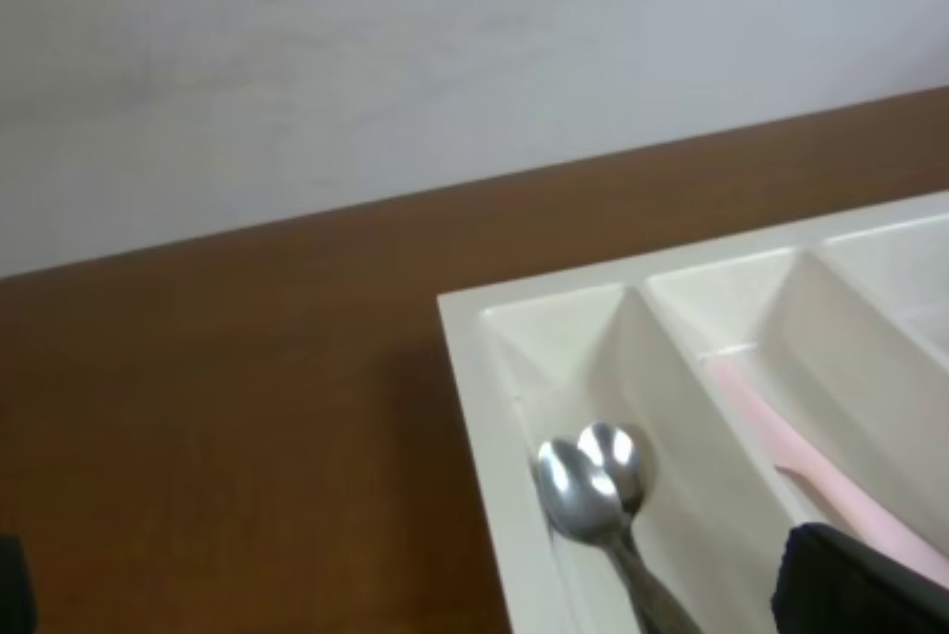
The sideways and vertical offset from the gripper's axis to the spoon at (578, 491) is 6.6 centimetres right and 13.3 centimetres down.
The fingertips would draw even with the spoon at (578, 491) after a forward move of 17.0 centimetres.
